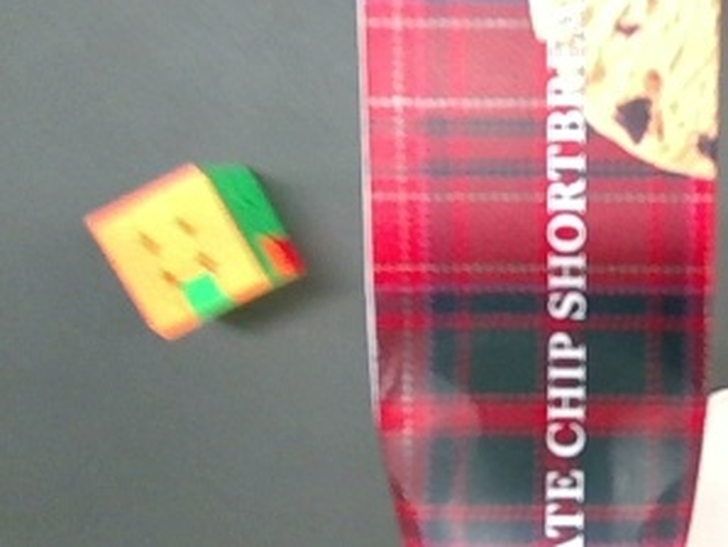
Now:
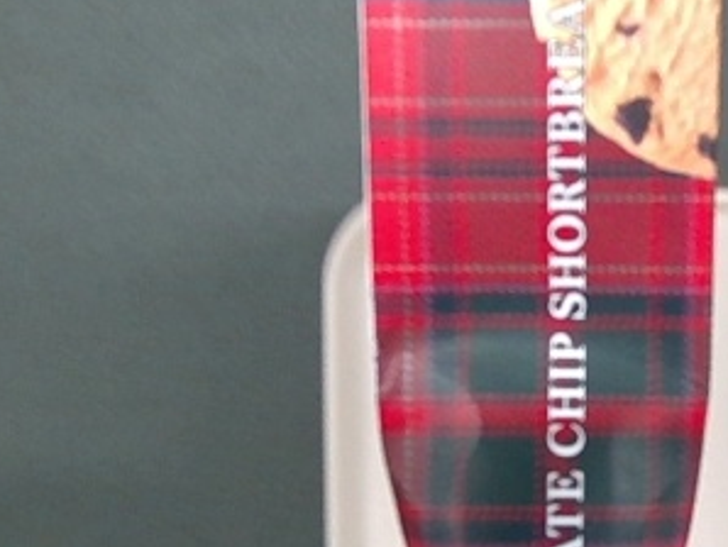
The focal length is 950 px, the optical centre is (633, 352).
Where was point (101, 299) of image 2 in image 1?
hidden
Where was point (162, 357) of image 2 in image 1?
hidden
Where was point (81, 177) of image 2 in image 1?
hidden
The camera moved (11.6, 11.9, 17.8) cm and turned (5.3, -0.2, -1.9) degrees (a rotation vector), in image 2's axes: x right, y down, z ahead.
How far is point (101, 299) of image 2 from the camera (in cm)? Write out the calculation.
Same point in image 1: hidden, so can't triangulate
Depth by eye ~ 31.9 cm
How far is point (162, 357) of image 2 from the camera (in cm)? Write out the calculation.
Same point in image 1: hidden, so can't triangulate
Depth by eye ~ 32.2 cm
